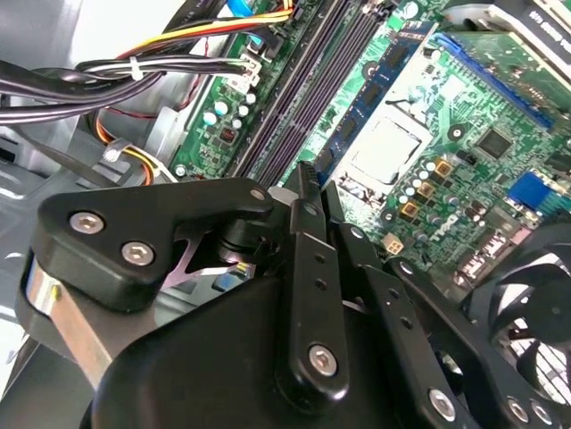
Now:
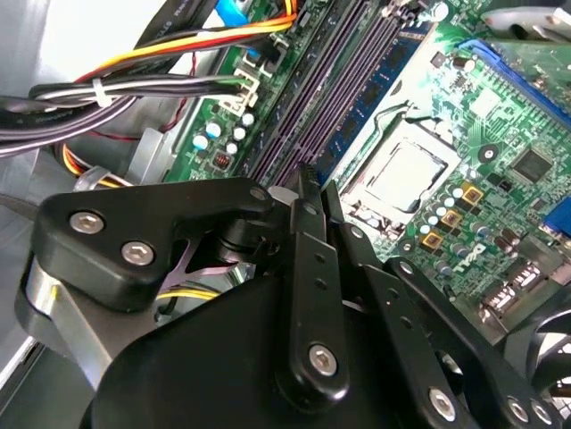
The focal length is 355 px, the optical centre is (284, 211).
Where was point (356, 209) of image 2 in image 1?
[343, 180]
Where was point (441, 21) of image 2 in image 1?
[412, 17]
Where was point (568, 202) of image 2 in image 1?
[528, 177]
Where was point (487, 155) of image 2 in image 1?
[455, 133]
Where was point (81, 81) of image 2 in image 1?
[120, 58]
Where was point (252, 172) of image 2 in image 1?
[253, 145]
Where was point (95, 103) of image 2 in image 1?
[130, 76]
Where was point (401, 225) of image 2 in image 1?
[383, 196]
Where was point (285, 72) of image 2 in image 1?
[283, 60]
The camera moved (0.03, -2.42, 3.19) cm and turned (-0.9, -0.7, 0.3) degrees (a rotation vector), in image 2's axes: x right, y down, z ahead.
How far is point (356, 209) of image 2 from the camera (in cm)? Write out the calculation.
Match in image 1: (343, 180)
Lens distortion: small
Without the rotation = (343, 180) rotated by (0.9, 0.7, -0.3) degrees = (347, 174)
Shift in y = 174 − 209 = -35 px
Pixels from centre = 174 − 211 = -37 px
Depth = (focal length × move down − pixels from centre × move ahead) / shift = (355 × (-2.42) − (-37) × 3.19) / (-35) = (-859.1 − (-118.03)) / (-35) = -741.07 / (-35) = 21.2 cm
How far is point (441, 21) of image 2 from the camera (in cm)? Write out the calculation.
Match in image 1: (412, 17)
Lens distortion: small
Without the rotation = (412, 17) rotated by (0.9, 0.7, -0.3) degrees = (417, 8)
Shift in x = 417 − 441 = -24 px
Pixels from centre = 417 − 284 = 133 px
Depth = (focal length × move right − pixels from centre × move ahead) / shift = (355 × 0.03 − 133 × 3.19) / (-24) = (10.65 − 424.27) / (-24) = -413.62 / (-24) = 17.2 cm
